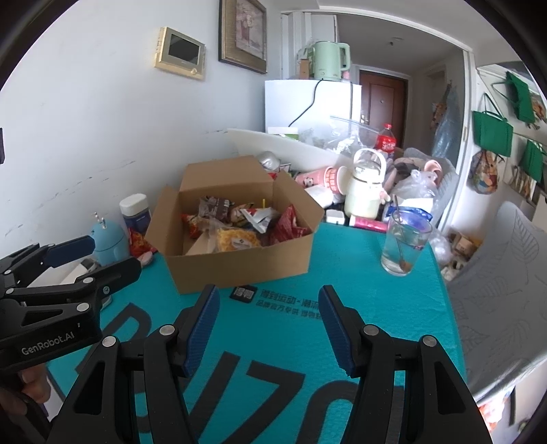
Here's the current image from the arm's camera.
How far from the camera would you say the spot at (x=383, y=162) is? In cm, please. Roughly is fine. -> 44 cm
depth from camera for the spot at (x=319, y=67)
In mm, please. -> 822 mm
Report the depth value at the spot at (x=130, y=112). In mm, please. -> 396 mm
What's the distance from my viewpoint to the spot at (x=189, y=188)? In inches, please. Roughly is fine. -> 18 in
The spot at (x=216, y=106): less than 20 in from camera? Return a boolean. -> false
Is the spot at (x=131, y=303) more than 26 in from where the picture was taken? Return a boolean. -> false
